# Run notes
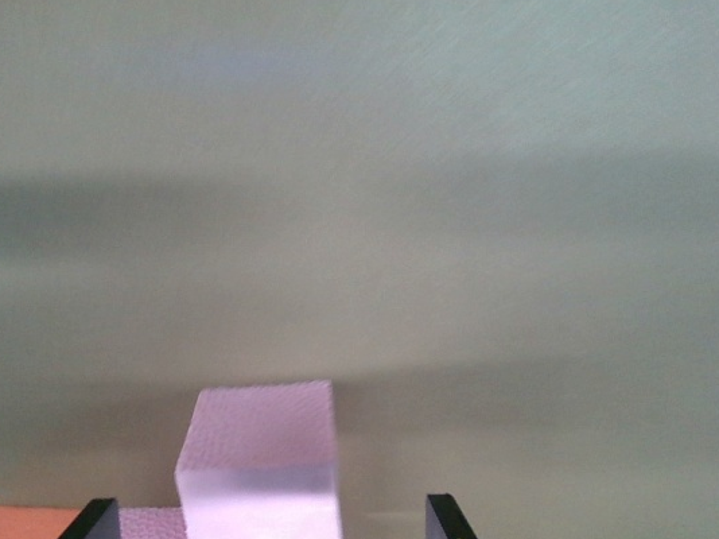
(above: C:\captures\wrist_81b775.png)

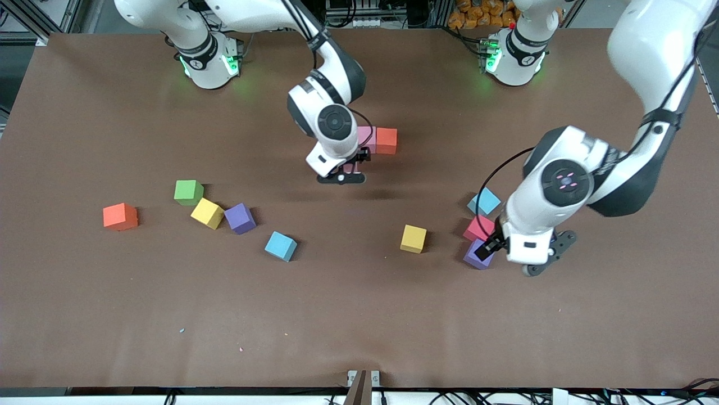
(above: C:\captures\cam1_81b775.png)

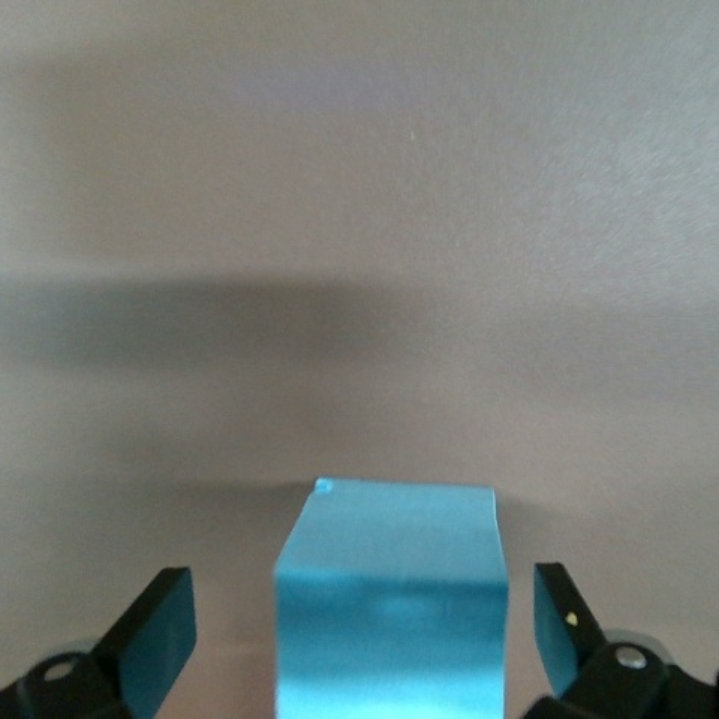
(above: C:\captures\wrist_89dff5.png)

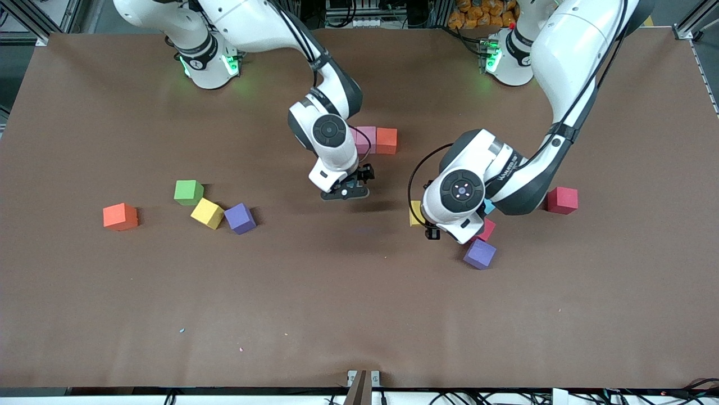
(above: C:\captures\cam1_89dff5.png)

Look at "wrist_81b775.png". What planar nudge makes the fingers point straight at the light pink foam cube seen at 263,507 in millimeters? Left: 6 millimetres, down: 13 millimetres.
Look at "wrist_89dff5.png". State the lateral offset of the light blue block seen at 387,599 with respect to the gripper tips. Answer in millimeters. Right: 7 millimetres.
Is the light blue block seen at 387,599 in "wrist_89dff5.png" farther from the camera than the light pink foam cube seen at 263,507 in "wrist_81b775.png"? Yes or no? No.
